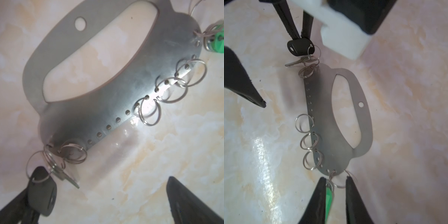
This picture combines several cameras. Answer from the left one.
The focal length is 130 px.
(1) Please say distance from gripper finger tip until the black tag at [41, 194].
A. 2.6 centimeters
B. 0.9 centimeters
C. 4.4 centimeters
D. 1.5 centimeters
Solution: C
